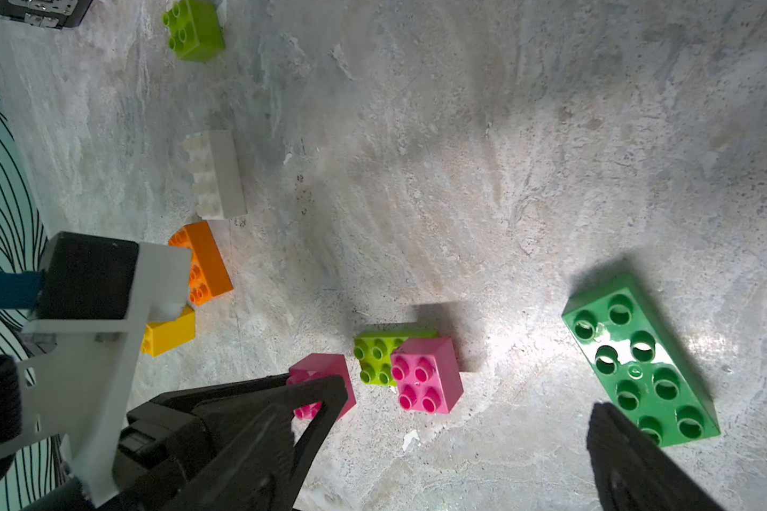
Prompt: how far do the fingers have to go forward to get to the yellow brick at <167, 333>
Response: About 20 centimeters, forward only.

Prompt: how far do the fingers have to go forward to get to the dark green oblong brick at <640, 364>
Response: About 5 centimeters, forward only.

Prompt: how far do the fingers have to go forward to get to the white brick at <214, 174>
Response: About 20 centimeters, forward only.

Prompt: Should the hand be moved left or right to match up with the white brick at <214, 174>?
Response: I'm going with left.

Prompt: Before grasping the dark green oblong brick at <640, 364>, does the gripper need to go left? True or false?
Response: False.

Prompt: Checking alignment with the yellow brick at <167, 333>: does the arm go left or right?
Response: Looks like left.

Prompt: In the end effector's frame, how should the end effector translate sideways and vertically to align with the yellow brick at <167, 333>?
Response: Aligning the claw with the yellow brick at <167, 333> in the gripper's own frame takes 26 centimeters to the left and 16 centimeters down.

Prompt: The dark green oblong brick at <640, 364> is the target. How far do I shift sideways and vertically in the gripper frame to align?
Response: Go 8 centimeters to the right and 3 centimeters down.

